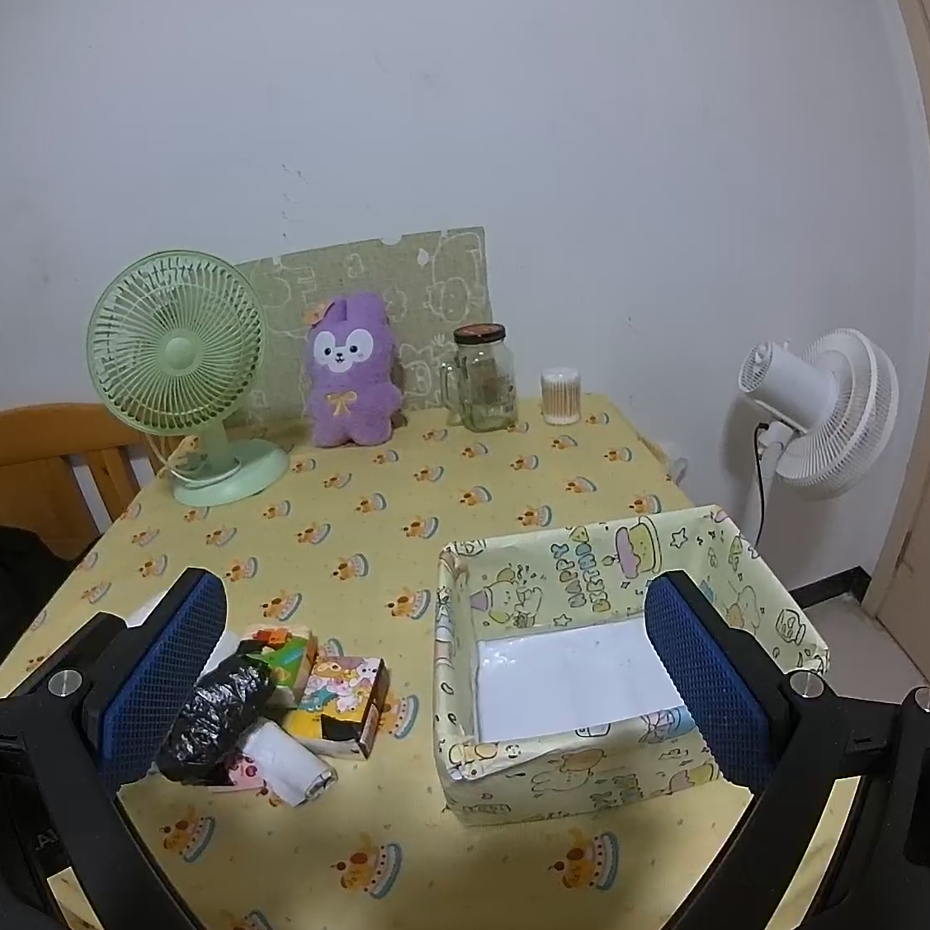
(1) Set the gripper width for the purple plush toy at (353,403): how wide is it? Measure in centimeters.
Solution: About 12 centimeters
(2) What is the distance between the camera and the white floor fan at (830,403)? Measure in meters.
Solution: About 0.60 meters
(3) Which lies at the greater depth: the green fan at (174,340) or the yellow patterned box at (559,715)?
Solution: The green fan
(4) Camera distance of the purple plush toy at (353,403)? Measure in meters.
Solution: About 0.69 meters
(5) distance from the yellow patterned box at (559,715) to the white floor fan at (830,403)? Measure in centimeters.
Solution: About 66 centimeters
